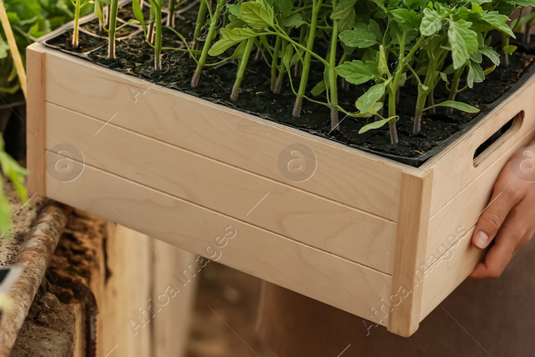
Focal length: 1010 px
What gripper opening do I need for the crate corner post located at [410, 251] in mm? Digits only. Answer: 23
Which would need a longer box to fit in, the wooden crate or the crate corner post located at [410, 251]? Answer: wooden crate
